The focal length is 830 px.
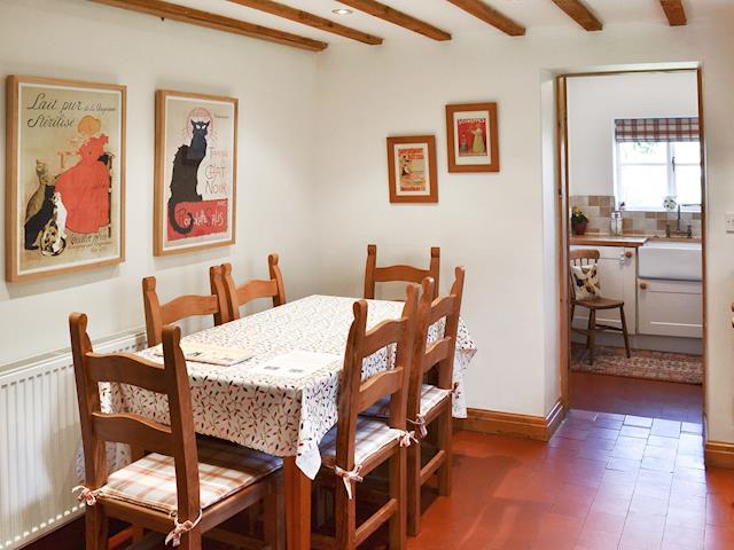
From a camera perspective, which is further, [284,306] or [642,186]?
[642,186]

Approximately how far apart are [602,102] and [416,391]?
421 centimetres

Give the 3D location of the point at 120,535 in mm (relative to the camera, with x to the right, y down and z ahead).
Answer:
(-966, 1025, 3270)

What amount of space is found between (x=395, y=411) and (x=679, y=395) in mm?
2806

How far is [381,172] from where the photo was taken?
15.2 ft

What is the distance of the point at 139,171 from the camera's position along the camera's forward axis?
346 centimetres

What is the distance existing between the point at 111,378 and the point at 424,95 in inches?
101

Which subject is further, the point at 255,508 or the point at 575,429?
the point at 575,429

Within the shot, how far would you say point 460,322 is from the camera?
155 inches

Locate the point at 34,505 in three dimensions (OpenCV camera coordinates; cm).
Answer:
(-118, 82, 297)

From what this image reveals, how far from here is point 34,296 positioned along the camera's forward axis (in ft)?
9.85

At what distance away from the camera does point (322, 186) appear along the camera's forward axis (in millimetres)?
4785

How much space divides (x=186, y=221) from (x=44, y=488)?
1.29 meters

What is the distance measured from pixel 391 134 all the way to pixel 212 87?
1101 millimetres

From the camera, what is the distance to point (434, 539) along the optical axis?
3.29 metres

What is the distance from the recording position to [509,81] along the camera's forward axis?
4246mm

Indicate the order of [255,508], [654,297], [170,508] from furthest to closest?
1. [654,297]
2. [255,508]
3. [170,508]

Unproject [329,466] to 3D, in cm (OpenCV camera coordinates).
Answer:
(-13, 65, 283)

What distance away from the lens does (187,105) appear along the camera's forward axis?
365 centimetres

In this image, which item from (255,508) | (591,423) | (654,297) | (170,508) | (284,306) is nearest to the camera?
(170,508)

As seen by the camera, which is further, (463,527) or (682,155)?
(682,155)

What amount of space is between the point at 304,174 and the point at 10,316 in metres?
2.10

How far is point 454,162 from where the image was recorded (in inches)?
174
